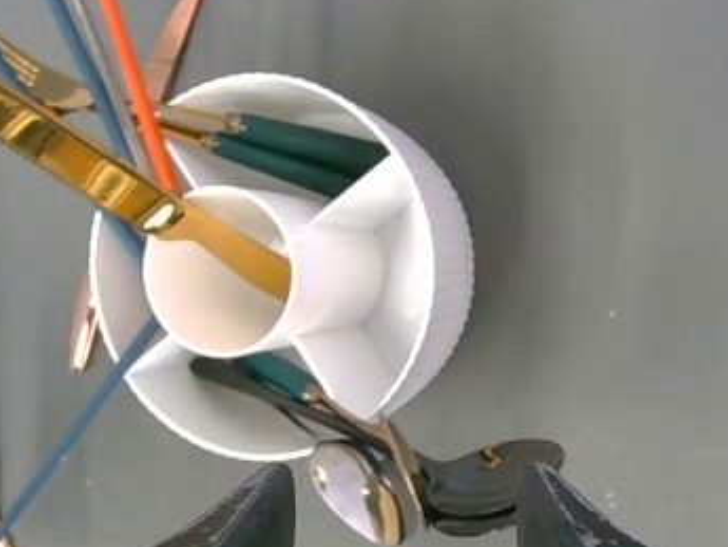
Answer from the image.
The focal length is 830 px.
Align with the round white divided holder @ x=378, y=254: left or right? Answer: Left.
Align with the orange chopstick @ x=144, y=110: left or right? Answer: Left.
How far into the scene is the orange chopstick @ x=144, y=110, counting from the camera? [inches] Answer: 12.3 inches.
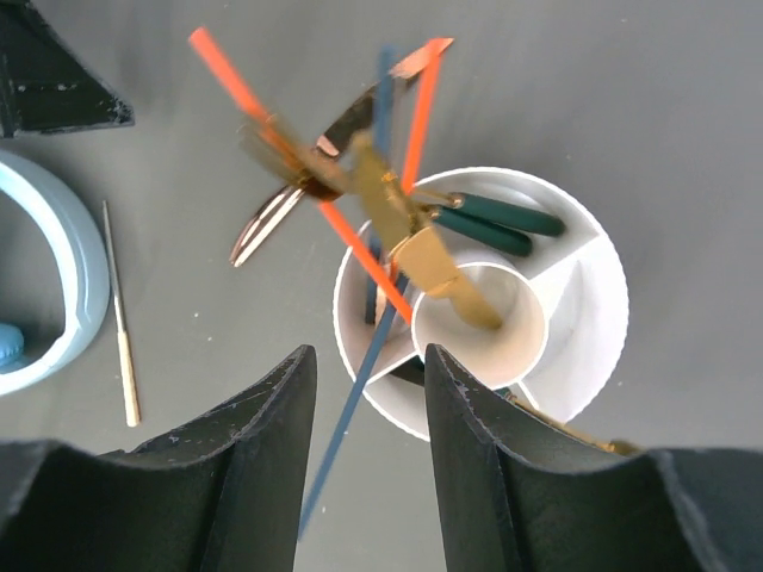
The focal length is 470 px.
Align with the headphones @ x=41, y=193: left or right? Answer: Left.
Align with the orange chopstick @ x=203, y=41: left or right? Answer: Left.
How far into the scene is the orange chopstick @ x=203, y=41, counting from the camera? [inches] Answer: 12.8 inches.
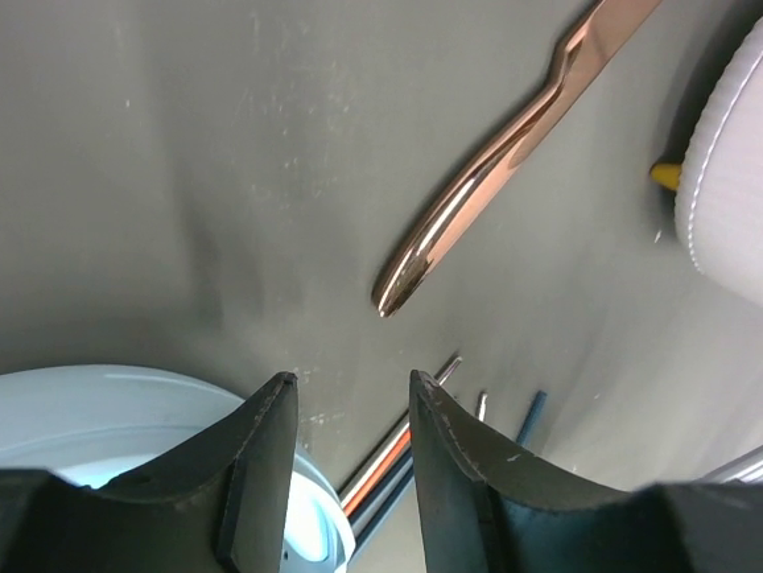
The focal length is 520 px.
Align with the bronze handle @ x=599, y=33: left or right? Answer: Right.
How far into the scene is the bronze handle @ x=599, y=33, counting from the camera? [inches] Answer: 6.5 inches.
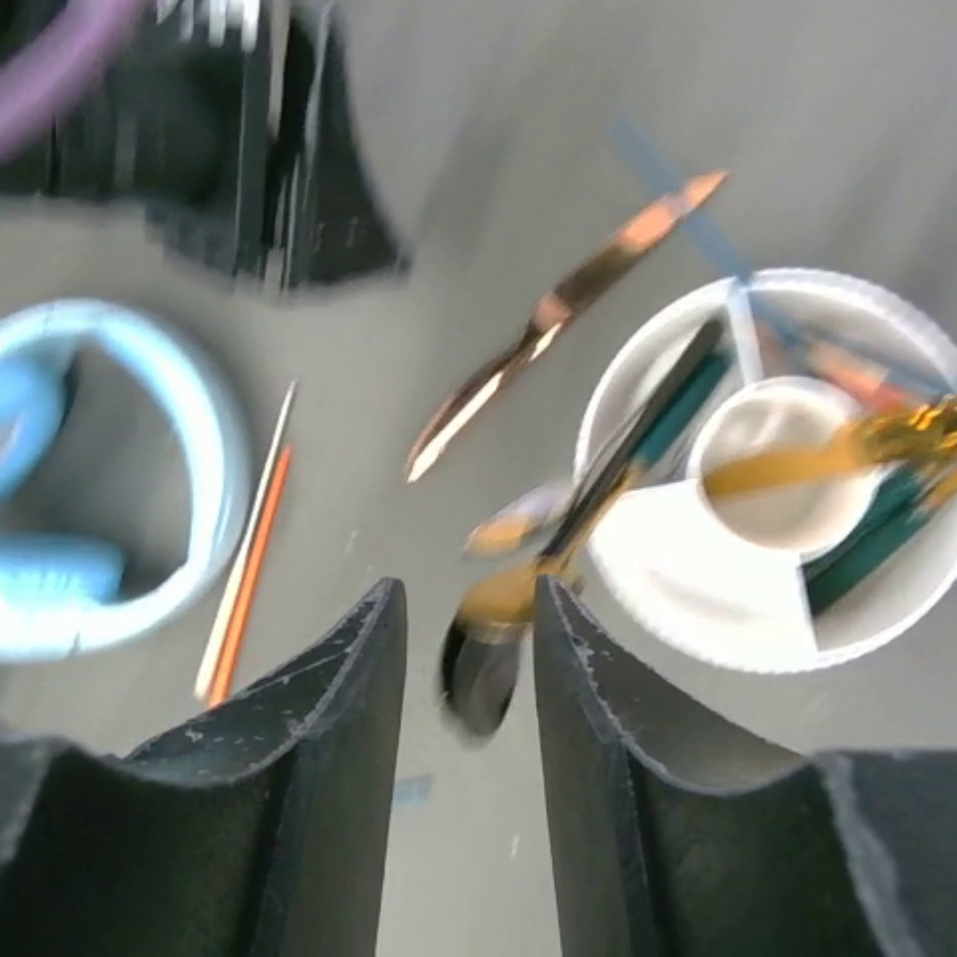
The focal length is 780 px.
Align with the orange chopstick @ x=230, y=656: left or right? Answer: Left.
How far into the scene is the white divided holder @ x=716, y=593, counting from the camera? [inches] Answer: 12.1 inches.
